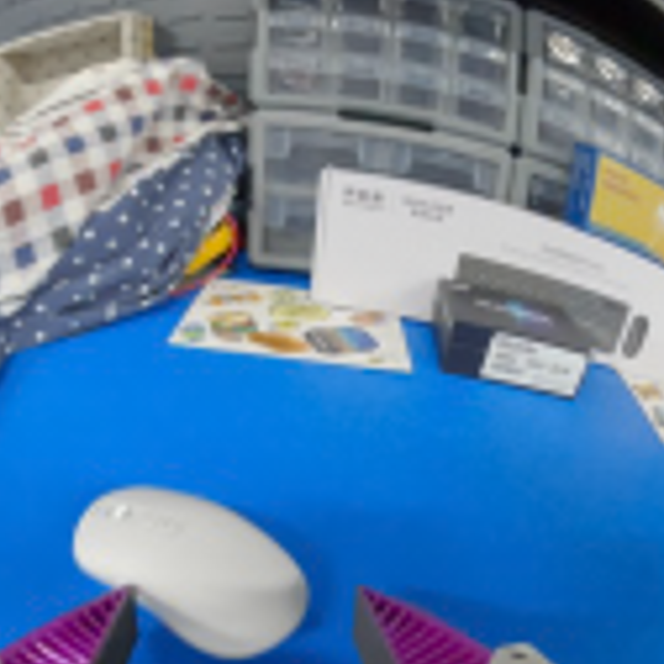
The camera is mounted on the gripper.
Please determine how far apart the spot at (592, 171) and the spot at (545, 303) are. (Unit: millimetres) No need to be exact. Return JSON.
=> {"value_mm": 154}
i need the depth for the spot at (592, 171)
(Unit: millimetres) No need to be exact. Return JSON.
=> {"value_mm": 385}
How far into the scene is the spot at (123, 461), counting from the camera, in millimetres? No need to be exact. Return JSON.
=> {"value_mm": 251}
